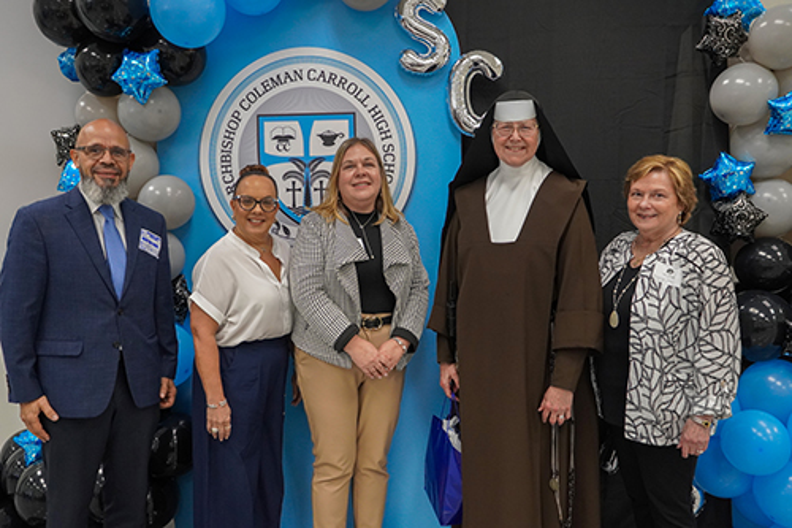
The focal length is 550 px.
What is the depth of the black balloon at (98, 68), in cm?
247.1
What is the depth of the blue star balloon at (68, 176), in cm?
249.6
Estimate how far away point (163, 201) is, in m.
2.570
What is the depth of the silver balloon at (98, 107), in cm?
261.7
